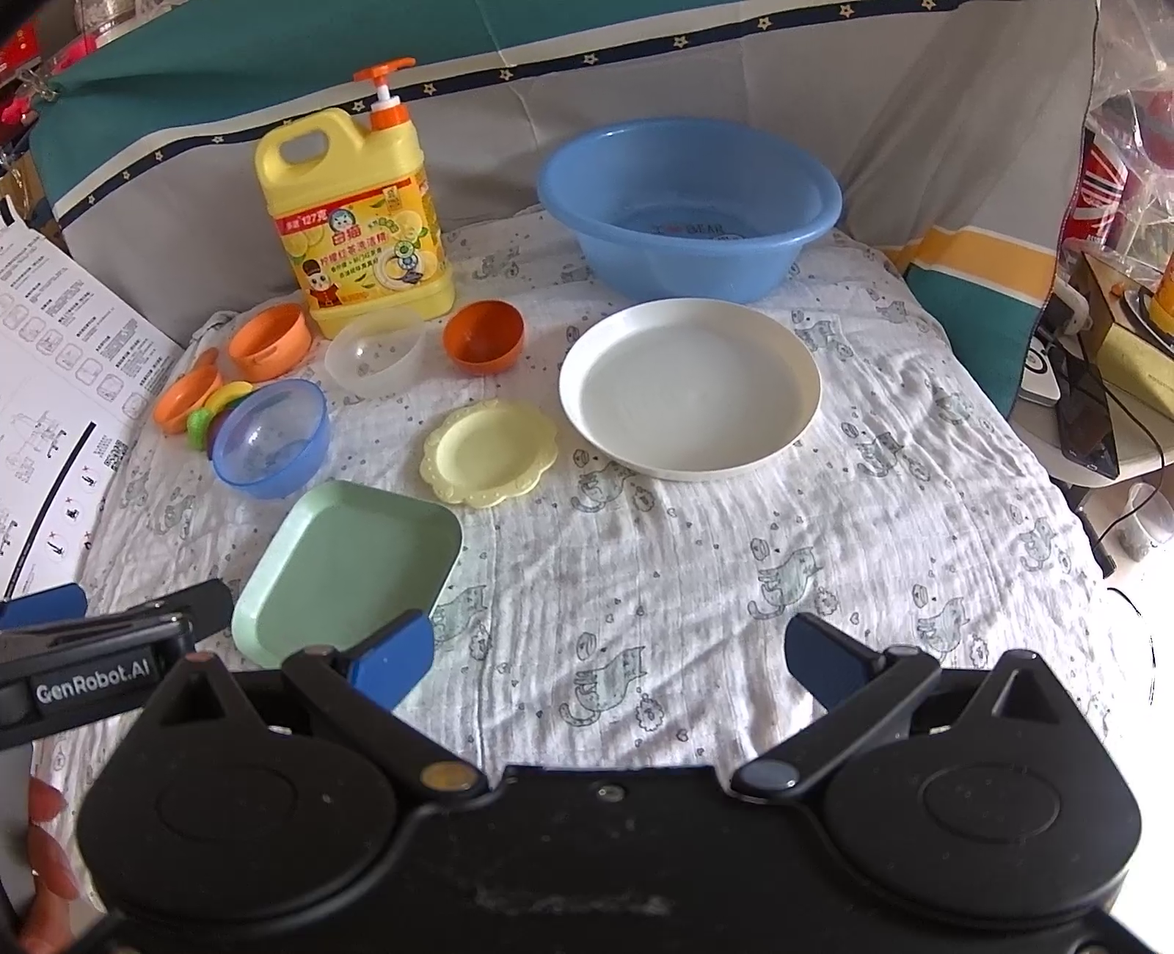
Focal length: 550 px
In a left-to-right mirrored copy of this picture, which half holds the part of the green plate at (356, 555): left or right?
Right.
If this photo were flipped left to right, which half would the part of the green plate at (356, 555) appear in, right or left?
Right.
